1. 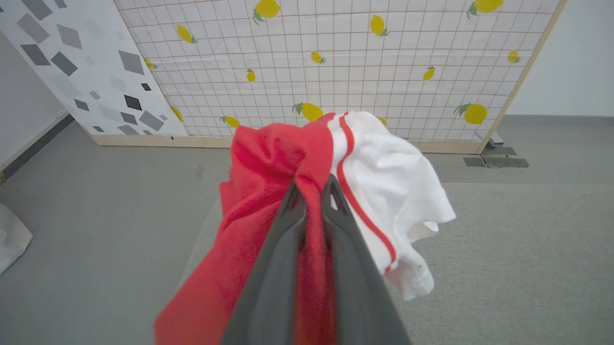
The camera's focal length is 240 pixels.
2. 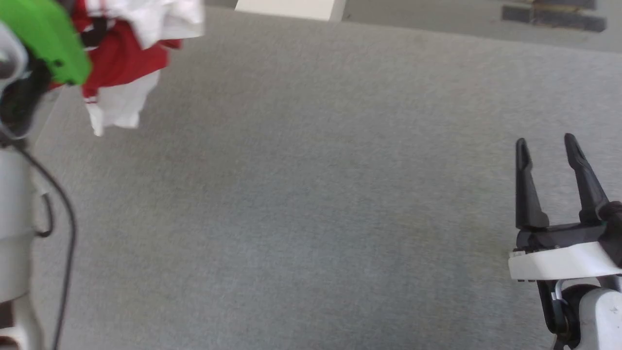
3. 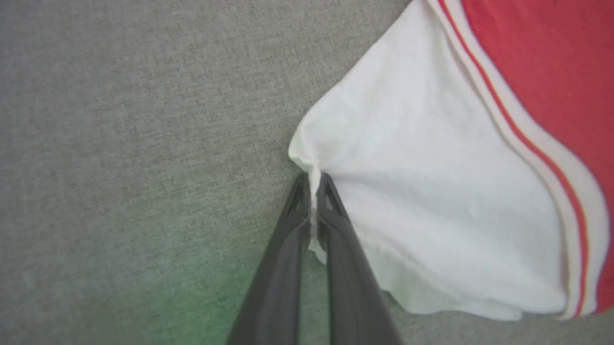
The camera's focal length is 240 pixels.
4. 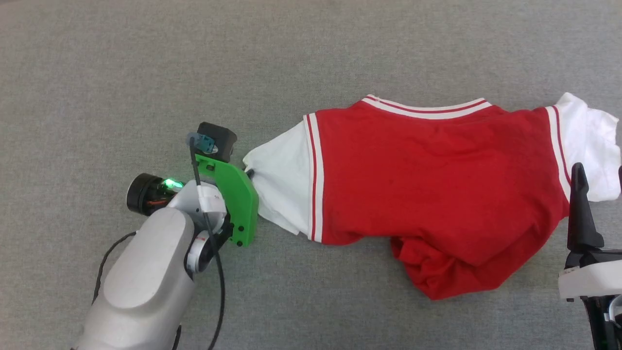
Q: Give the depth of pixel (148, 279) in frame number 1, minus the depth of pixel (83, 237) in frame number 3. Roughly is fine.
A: 65 cm
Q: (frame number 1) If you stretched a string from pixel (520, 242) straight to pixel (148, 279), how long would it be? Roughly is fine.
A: approximately 96 cm
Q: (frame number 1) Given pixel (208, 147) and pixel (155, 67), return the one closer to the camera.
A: pixel (155, 67)
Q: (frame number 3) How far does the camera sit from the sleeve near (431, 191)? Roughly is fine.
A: approximately 9 cm
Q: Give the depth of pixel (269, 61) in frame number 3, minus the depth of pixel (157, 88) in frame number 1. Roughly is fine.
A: -78 cm
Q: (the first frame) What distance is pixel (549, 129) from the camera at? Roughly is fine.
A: approximately 102 cm
